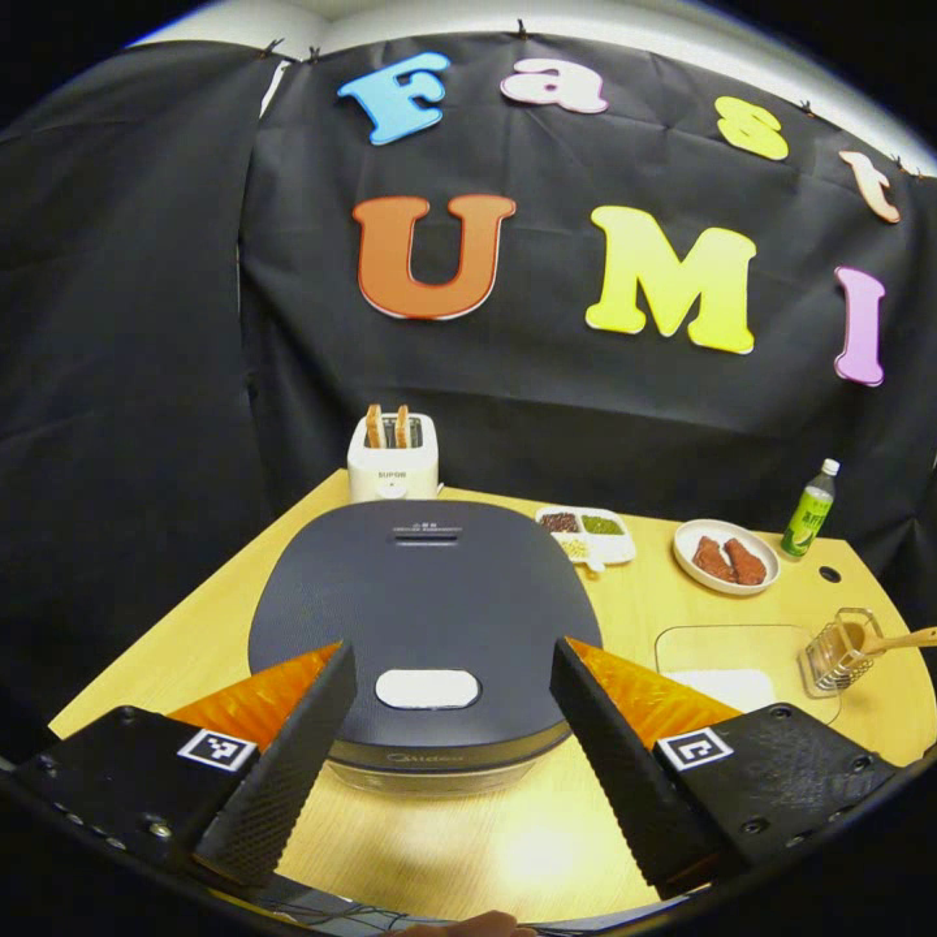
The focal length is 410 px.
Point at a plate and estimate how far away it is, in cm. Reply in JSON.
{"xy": [726, 558], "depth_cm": 56.4}
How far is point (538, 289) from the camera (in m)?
0.687
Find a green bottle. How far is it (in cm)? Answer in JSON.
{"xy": [810, 492], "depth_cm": 52.3}
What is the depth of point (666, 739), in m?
0.065
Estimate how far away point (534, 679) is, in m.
0.170
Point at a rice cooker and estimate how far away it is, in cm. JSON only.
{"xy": [426, 626], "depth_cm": 20.1}
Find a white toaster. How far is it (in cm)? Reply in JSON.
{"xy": [392, 460], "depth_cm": 52.2}
